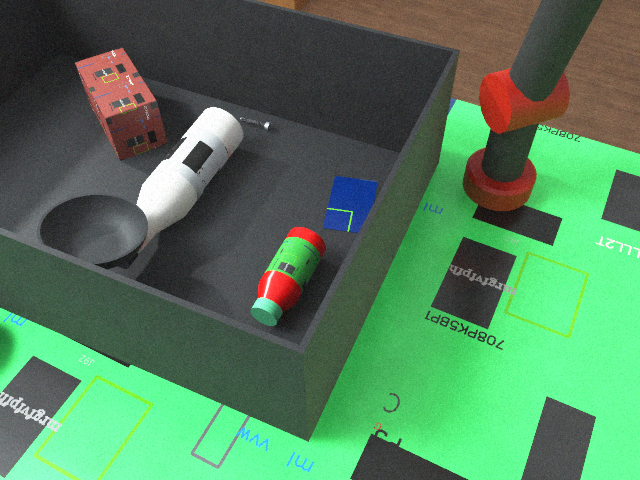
1. distance camera the bottle seen at (x=287, y=274)
Answer in centimetres.
66.5 cm
2. What distance is the spot at (x=531, y=0) from the camera at? Answer in centimetres.
265.4 cm
3. Under 90 cm from the camera, the spot at (x=129, y=339)? Yes or no?
yes
4. how far away is the spot at (x=561, y=164) from the bowl seen at (x=95, y=228)
Answer in centimetres.
57.2 cm
5. camera to the bowl seen at (x=95, y=228) distance pls
Answer in centimetres.
69.7 cm
6. What's the camera's distance to the box seen at (x=122, y=103)? Answer in centimetres.
79.2 cm
7. Measure how much further back the spot at (x=561, y=164) is relative to the spot at (x=550, y=110). Answer in centimetres.
15.3 cm
